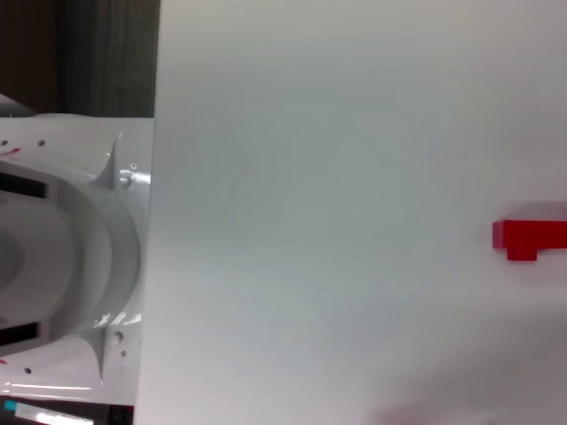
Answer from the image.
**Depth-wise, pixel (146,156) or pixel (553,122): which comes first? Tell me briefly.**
Should be pixel (553,122).

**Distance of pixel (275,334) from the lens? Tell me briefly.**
It's about 200 millimetres away.

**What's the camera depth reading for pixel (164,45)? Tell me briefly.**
It's roughly 215 millimetres from the lens.

